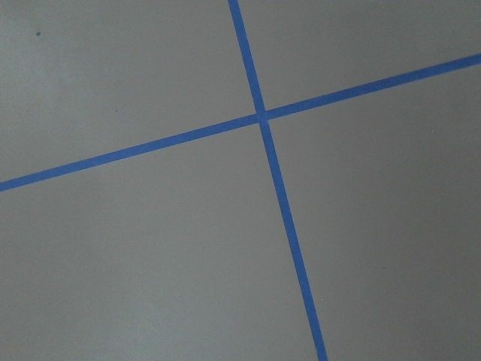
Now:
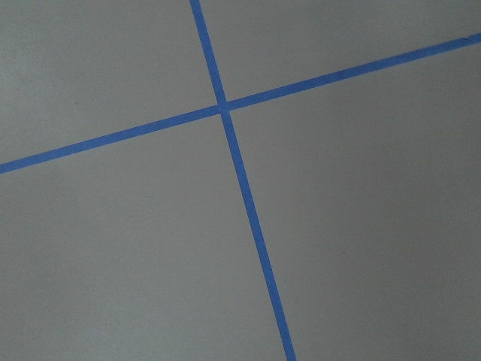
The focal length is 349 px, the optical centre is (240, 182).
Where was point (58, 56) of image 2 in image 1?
[99, 64]
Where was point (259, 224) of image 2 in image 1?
[296, 235]
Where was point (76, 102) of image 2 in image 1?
[116, 110]
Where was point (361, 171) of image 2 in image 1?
[404, 184]
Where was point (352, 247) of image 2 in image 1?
[393, 261]
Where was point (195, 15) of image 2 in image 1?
[234, 21]
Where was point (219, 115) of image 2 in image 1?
[257, 124]
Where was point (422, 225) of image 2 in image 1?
[468, 241]
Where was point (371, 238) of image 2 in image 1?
[413, 253]
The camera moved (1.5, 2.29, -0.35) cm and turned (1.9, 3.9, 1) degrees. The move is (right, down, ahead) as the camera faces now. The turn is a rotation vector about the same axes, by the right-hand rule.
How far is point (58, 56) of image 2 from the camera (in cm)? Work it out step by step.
In image 1: (99, 64)
Lens distortion: small
Without the rotation = (99, 64) rotated by (-1.9, -3.9, -1) degrees = (70, 76)
Parallax in y = 76 - 56 = 20 px
Pixels from centre = 76 - 182 = -106 px
Depth = (focal length * move down - pixels from centre * move ahead) / parallax = (349 * 2.29 - (-106) * (-0.35)) / 20 = (799.21 - 37.1) / 20 = 762.11 / 20 = 38.1 cm
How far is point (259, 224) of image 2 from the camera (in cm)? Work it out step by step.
In image 1: (296, 235)
Lens distortion: small
Without the rotation = (296, 235) rotated by (-1.9, -3.9, -1) degrees = (273, 246)
Parallax in y = 246 - 224 = 22 px
Pixels from centre = 246 - 182 = 64 px
Depth = (focal length * move down - pixels from centre * move ahead) / parallax = (349 * 2.29 - 64 * (-0.35)) / 22 = (799.21 - (-22.4)) / 22 = 821.61 / 22 = 37.3 cm
